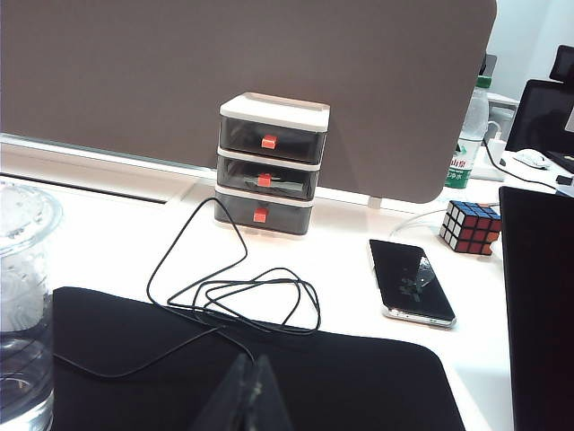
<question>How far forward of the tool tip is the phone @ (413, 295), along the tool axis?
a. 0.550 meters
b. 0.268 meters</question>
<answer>b. 0.268 meters</answer>
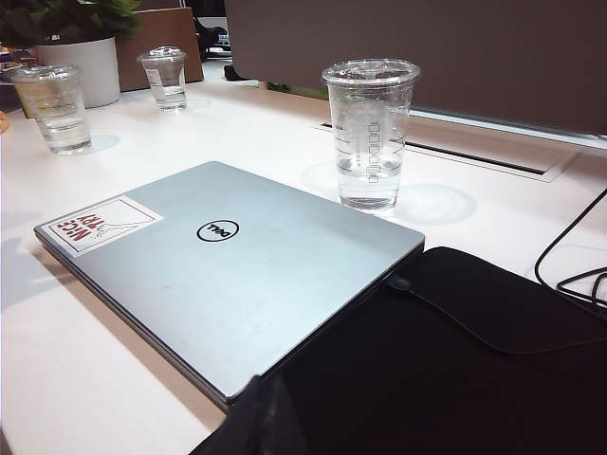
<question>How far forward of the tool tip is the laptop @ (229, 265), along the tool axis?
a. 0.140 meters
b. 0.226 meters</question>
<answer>b. 0.226 meters</answer>
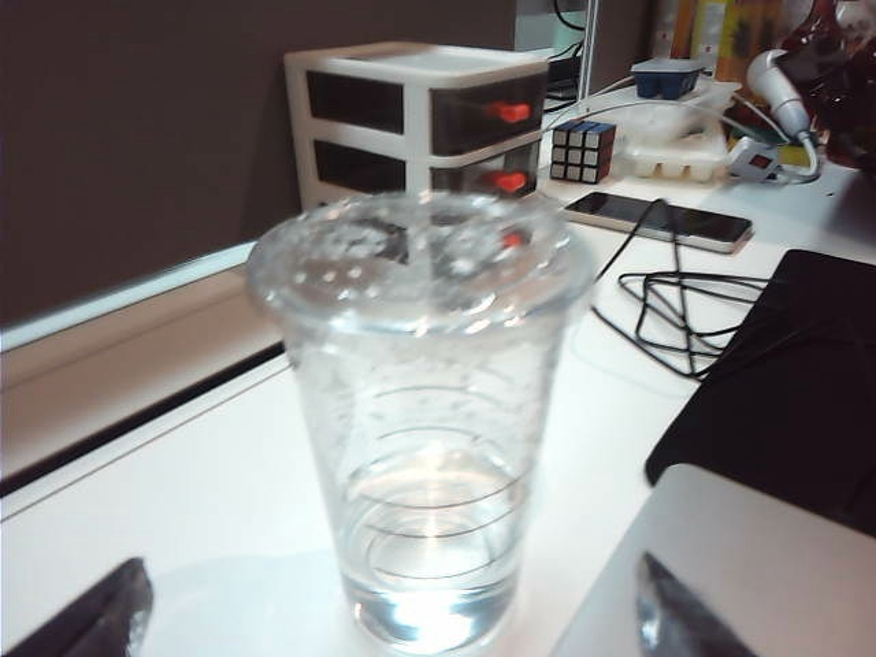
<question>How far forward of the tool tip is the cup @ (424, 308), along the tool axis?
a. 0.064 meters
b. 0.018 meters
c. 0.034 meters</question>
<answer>a. 0.064 meters</answer>
